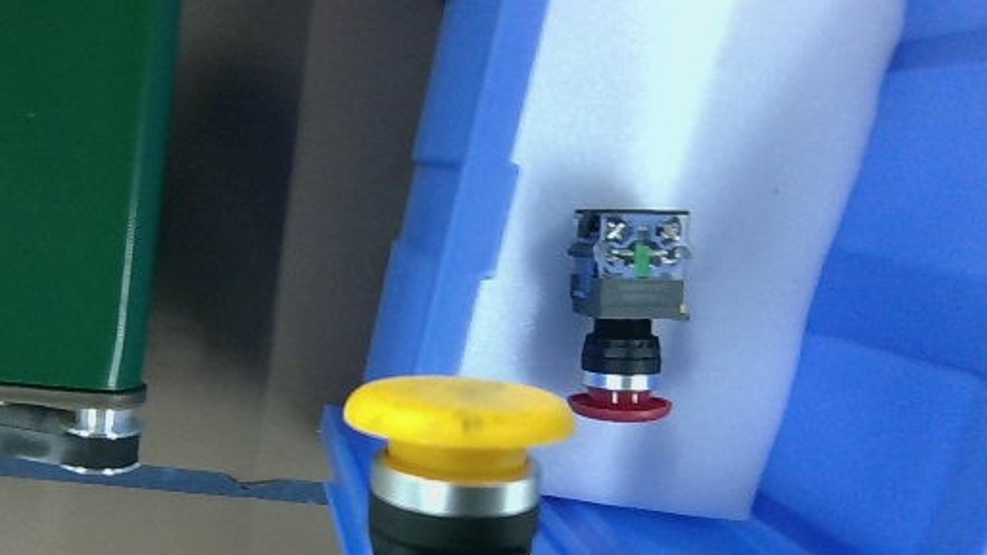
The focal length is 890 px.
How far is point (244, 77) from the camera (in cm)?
34.3
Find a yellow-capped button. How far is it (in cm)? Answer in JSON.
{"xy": [456, 429], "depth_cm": 15.2}
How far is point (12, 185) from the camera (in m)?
0.27
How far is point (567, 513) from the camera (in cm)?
36.5
